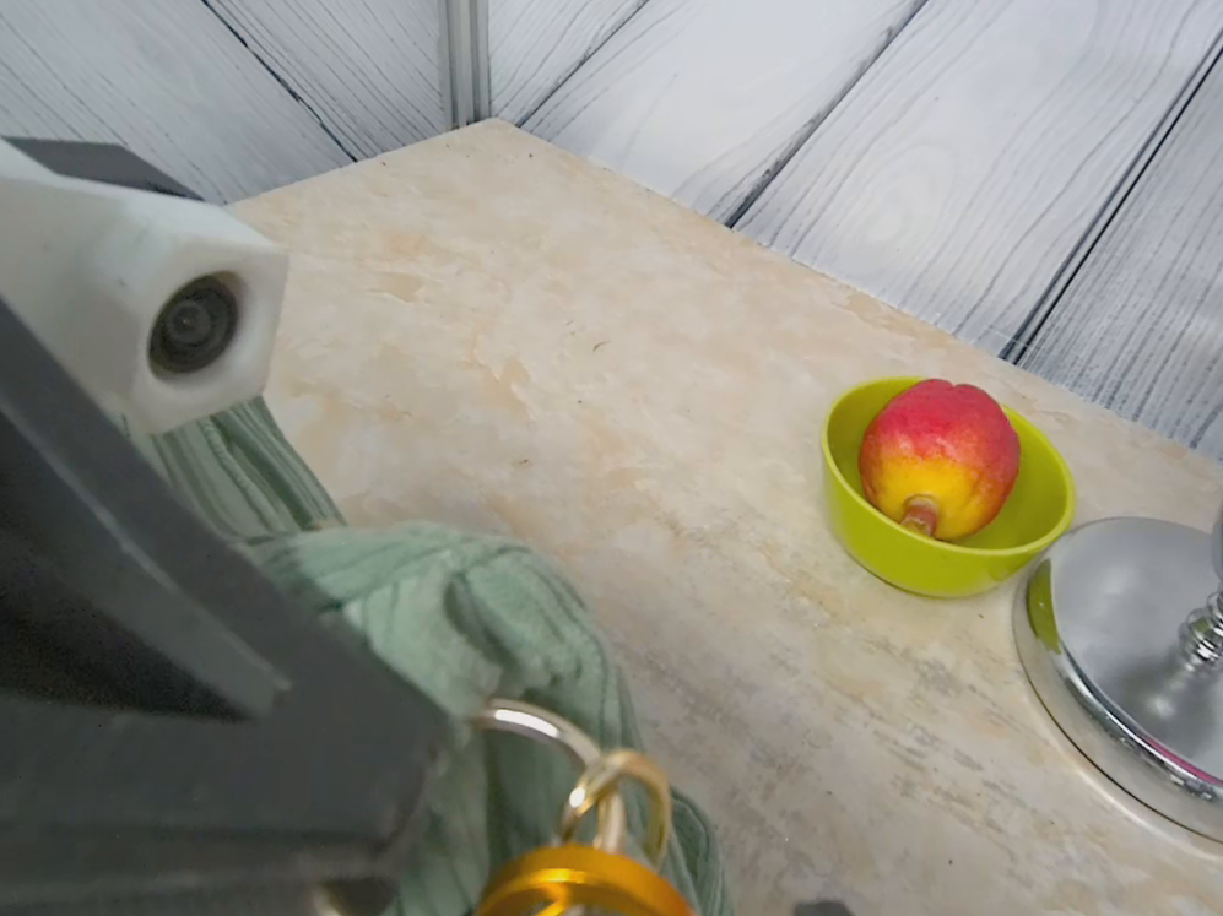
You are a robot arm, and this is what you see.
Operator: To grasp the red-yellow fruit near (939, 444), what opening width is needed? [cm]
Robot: It's about 6.3 centimeters across.
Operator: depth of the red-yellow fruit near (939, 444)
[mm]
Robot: Close to 343 millimeters.
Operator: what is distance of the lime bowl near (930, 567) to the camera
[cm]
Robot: 34.1 centimeters.
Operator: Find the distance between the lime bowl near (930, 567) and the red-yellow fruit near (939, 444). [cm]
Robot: Around 4.7 centimeters, point to point.
